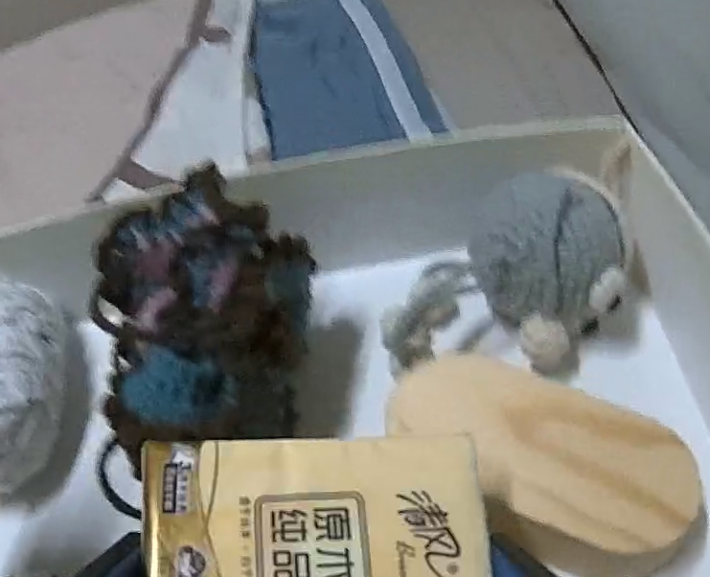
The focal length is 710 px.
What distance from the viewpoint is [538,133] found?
0.776ft

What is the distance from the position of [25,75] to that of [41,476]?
0.323 m

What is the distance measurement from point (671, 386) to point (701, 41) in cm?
14.8

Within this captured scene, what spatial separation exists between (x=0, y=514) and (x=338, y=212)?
0.526 ft

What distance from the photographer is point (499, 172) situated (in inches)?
9.62

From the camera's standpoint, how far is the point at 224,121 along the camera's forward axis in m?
0.334

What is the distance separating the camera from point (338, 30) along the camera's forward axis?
38.7 cm

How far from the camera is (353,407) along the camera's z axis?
0.742ft

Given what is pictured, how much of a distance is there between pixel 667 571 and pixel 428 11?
0.369m

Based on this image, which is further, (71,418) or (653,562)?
(71,418)

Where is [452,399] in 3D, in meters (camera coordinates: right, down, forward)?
(0.027, 0.030, 0.195)

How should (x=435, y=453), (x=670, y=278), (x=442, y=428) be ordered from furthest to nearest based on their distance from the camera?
(x=670, y=278), (x=442, y=428), (x=435, y=453)

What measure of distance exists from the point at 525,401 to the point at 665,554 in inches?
2.24

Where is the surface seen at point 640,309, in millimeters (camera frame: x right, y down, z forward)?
(100, 5, 237)

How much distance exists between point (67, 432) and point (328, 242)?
0.117 m

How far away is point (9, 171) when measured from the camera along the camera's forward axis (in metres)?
0.373

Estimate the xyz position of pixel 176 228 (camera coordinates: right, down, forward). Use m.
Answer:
(-0.050, -0.018, 0.199)

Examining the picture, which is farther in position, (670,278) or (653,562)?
(670,278)

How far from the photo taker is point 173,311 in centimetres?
19.2

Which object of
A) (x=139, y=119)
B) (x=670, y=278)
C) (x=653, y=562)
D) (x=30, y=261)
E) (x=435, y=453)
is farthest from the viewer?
(x=139, y=119)

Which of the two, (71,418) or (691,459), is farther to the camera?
(71,418)

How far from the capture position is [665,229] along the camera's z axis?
0.220 m

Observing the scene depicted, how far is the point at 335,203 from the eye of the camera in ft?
0.825
